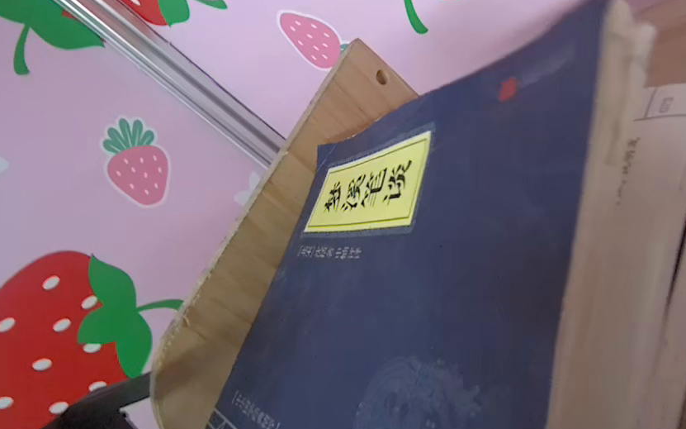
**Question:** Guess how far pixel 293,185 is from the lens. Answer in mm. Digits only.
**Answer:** 281

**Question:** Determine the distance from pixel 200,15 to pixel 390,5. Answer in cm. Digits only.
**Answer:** 24.1

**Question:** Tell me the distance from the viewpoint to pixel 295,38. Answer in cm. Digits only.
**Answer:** 54.9

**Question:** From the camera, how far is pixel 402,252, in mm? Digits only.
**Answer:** 177

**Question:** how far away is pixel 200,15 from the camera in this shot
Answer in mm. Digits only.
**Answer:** 594

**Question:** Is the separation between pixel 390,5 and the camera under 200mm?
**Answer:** No.

